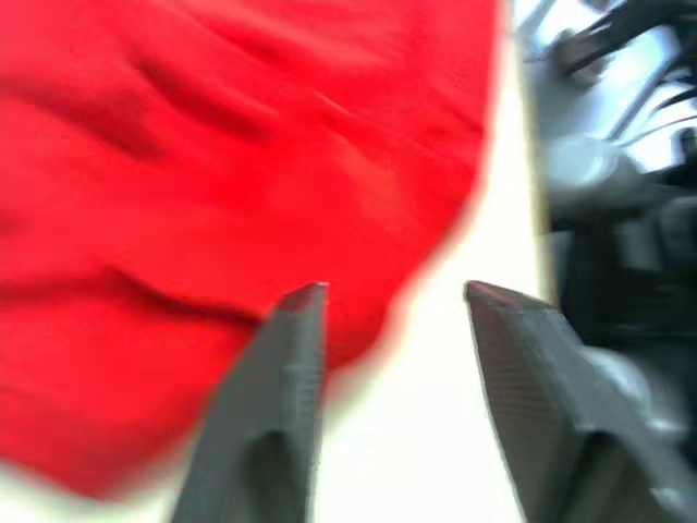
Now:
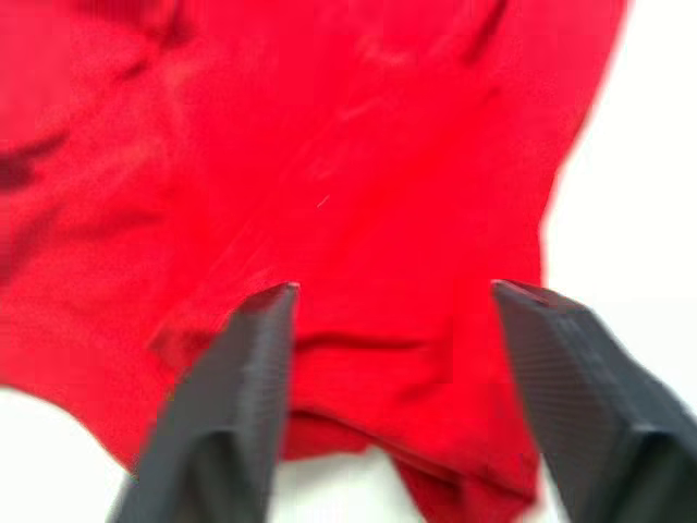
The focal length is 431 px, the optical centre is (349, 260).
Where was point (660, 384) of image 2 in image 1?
on the gripper
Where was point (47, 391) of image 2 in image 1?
out of view
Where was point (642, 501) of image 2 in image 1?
on the gripper
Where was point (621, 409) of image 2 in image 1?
on the gripper
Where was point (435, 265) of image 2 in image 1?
hidden
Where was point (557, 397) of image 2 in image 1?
on the gripper
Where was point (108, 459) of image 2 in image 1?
out of view
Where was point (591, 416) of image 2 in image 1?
on the gripper
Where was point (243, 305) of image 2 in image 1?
on the gripper
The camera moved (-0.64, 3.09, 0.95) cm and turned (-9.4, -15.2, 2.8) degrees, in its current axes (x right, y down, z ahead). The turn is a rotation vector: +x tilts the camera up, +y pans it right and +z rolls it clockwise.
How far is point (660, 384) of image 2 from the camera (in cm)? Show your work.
Match in image 1: it moves with the camera, so can't triangulate
Depth ≈ 6.4 cm
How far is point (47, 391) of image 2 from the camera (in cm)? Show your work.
Match in image 1: out of view, so can't triangulate
Depth ≈ 13.2 cm
